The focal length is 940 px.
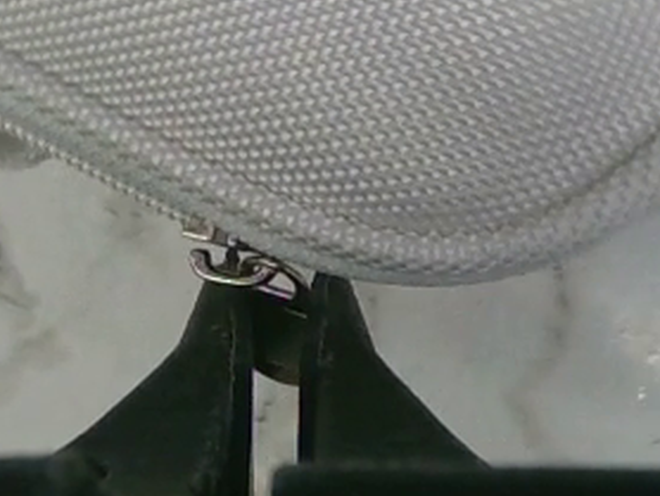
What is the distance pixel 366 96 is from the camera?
91 mm

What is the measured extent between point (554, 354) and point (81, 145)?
136mm

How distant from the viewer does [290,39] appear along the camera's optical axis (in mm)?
91

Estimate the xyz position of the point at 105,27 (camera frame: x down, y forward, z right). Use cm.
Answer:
(-2.3, 9.4, -2.3)

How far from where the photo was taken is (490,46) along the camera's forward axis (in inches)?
3.48

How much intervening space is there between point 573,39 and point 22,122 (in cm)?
5.7

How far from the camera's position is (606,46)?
0.09 meters

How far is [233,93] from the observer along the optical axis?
9.3cm

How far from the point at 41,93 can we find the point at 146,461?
0.135 feet

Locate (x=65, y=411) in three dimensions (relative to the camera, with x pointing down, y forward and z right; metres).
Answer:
(0.040, 0.233, -0.065)

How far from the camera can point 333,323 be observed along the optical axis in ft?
0.39

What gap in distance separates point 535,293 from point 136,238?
9.1 cm

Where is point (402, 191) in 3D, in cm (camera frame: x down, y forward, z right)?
(-0.6, 9.4, 0.7)

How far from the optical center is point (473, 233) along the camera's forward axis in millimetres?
95

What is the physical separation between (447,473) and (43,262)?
20.2 cm

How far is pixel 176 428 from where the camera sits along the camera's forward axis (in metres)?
0.09

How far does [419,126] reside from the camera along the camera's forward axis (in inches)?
3.61
